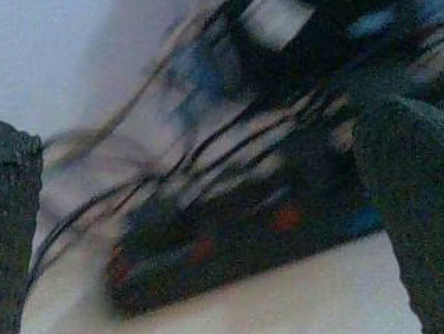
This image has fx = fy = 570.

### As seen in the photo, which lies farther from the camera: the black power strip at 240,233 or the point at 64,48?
point at 64,48

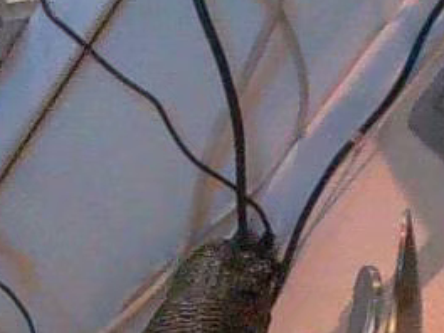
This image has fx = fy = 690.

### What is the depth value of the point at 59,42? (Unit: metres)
0.473

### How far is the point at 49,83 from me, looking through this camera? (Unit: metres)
0.482

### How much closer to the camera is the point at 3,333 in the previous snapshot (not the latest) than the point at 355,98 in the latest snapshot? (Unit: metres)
0.405

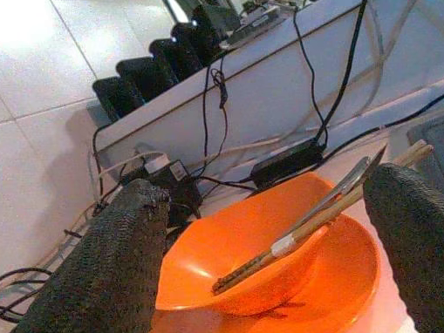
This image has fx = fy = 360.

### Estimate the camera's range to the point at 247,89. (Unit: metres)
0.621

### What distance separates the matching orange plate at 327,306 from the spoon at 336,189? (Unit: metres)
0.085

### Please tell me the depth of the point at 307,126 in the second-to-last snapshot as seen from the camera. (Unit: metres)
0.497

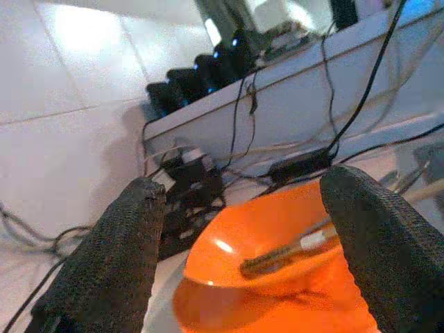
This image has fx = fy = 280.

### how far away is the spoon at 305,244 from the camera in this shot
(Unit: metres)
0.241

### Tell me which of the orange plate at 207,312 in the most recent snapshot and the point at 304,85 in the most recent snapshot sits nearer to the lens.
orange plate at 207,312 in the most recent snapshot

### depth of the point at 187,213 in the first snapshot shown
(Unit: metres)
0.341

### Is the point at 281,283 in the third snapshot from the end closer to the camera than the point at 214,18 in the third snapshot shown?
Yes

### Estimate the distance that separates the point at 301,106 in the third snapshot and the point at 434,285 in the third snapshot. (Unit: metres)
0.547

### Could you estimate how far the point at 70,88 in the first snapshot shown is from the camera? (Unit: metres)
0.457

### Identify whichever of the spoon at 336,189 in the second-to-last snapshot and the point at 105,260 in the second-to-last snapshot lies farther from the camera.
spoon at 336,189 in the second-to-last snapshot

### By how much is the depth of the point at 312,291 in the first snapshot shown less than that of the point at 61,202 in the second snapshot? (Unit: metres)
0.208

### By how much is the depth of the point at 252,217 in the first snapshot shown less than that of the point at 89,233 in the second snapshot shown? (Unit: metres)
0.191

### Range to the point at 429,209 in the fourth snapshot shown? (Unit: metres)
0.300

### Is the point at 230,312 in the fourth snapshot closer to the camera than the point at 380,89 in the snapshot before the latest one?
Yes

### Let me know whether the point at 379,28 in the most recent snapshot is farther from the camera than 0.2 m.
Yes

